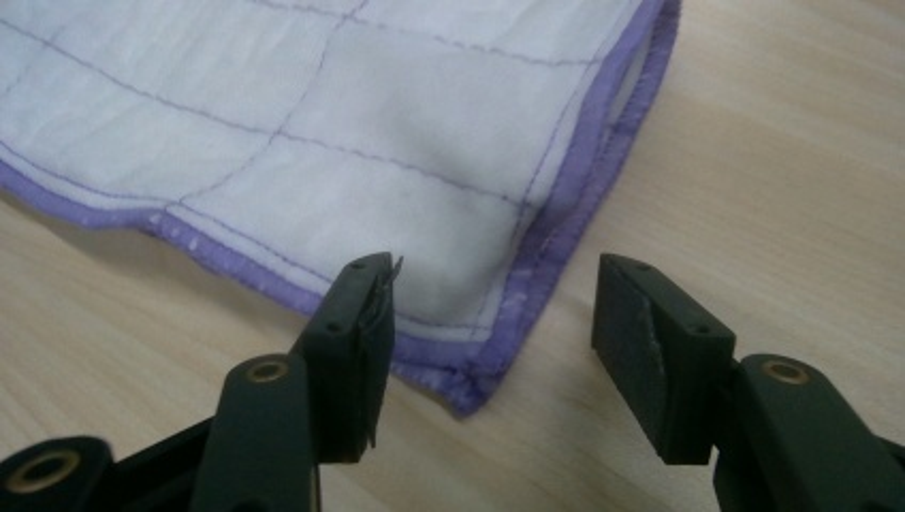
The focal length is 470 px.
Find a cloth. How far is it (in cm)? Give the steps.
Location: (304, 133)
Edge pixels: (35, 206), (596, 206)
Size in pixels = 596 - 35 = 561 px
Physical size: about 17.3 cm
Distance from the camera = focal length * physical size / size in pixels = 470 * 17.3 / 561 = 14.5 cm
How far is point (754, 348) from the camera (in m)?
0.110
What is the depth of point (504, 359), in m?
0.112
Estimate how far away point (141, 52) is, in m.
0.168
